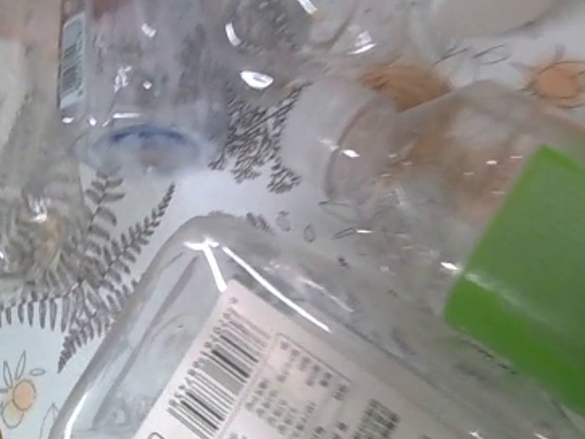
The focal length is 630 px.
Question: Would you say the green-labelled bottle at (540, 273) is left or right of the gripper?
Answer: right

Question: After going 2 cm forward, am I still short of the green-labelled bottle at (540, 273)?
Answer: Yep.

